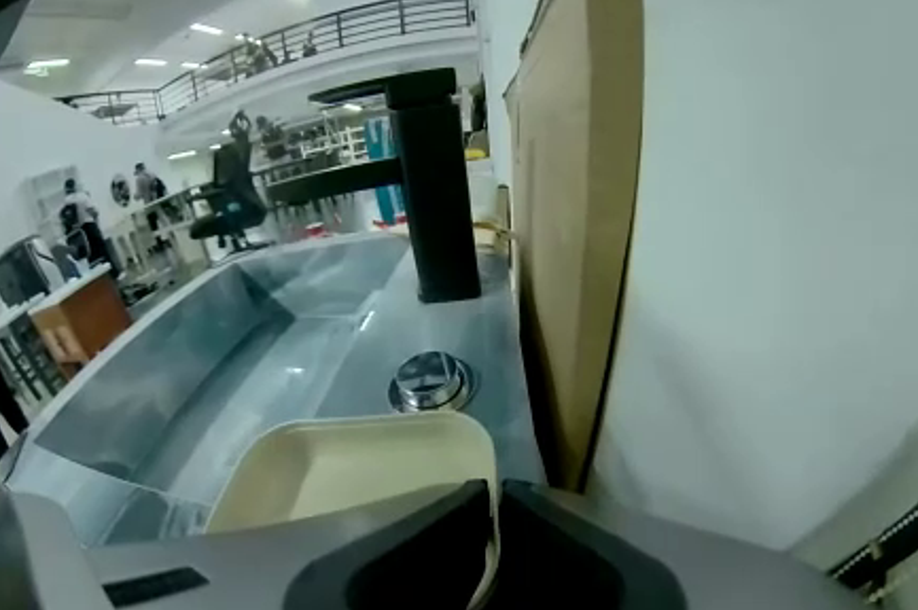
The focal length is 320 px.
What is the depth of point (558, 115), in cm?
13.2
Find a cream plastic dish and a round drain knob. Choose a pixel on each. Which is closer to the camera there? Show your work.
Cream plastic dish: at (350, 464), depth ≈ 13.6 cm
Round drain knob: at (429, 384), depth ≈ 17.0 cm
Depths: 13.6 < 17.0
Closer: cream plastic dish
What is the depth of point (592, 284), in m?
0.121
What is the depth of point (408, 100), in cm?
17.9
